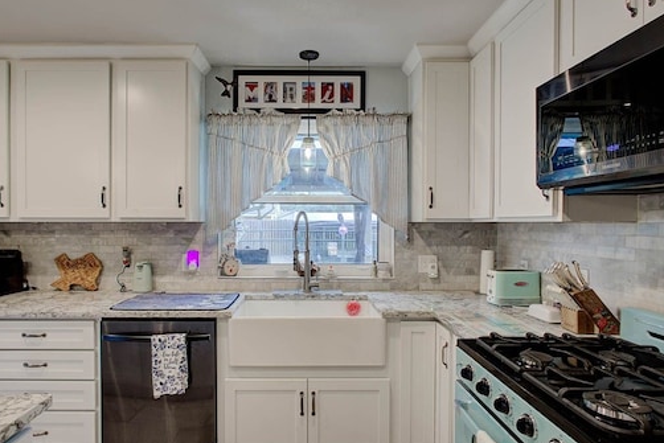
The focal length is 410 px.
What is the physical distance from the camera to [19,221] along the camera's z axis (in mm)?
2470

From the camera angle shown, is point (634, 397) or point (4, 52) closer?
point (634, 397)

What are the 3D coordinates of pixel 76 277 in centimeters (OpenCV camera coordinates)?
(-172, 37, 266)

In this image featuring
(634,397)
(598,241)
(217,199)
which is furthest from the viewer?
(217,199)

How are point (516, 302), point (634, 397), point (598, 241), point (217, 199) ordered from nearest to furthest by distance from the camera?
point (634, 397)
point (598, 241)
point (516, 302)
point (217, 199)

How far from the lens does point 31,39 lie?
7.58 feet

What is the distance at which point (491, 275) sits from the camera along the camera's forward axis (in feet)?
7.80

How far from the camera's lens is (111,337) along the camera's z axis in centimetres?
210

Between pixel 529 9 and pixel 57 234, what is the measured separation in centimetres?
303

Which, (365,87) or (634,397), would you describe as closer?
(634,397)

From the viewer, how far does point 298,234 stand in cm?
291

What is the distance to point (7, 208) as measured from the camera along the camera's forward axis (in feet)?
7.87

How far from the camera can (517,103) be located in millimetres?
2003

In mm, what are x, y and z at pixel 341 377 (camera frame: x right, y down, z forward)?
(47, 822, 2175)

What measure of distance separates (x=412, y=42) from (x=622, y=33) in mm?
1301

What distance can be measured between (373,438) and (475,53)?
7.36ft

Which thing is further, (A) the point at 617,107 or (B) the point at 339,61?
(B) the point at 339,61

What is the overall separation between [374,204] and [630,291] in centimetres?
144

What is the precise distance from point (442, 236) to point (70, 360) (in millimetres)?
2357

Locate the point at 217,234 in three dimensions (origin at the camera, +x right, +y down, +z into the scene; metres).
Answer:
(-0.79, 0.09, 2.78)

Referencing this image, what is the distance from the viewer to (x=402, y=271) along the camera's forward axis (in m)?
2.85

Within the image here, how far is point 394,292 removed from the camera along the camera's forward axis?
2.76m

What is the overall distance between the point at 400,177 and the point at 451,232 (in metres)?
0.52
